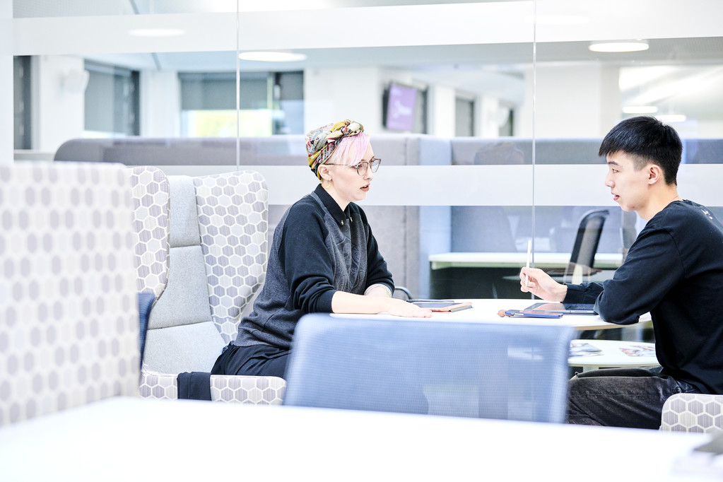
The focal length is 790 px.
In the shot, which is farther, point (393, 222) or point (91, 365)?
point (393, 222)

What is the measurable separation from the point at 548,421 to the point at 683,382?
1.23 meters

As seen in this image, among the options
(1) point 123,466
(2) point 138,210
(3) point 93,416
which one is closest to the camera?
(1) point 123,466

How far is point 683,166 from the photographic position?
377cm

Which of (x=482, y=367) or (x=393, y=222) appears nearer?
(x=482, y=367)

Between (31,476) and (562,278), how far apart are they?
3.53 metres

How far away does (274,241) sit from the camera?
2.53 m

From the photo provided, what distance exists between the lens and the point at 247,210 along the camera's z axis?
122 inches

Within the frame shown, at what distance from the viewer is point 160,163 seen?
172 inches

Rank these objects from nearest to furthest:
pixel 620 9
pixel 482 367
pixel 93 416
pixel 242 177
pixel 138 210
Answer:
pixel 93 416 < pixel 482 367 < pixel 138 210 < pixel 242 177 < pixel 620 9

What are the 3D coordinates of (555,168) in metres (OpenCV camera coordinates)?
(0.96, -0.36, 3.89)

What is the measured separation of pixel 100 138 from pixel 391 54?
1.69 meters

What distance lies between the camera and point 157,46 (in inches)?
170

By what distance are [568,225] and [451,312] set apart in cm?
174

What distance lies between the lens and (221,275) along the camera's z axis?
306cm

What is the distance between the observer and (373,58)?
4117 mm

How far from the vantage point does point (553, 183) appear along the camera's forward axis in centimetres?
389

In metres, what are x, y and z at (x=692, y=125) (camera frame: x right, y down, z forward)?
(1.58, -0.55, 3.77)

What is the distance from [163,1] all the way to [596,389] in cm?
322

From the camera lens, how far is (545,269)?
4.00 m

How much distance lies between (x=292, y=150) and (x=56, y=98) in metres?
1.41

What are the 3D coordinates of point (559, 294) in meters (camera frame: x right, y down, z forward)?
(0.61, 0.16, 2.42)

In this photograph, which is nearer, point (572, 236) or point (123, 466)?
point (123, 466)
